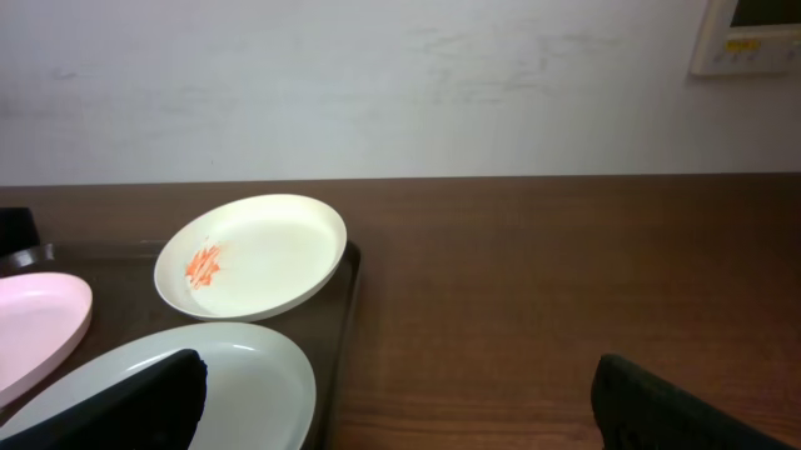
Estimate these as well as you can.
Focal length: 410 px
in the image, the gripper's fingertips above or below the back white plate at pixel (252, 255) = below
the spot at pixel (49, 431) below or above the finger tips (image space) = below
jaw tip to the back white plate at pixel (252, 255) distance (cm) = 37.4
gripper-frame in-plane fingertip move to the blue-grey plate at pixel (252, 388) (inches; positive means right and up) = (-4.2, -6.3)
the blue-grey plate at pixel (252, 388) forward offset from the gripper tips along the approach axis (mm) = 144
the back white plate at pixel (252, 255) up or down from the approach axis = down
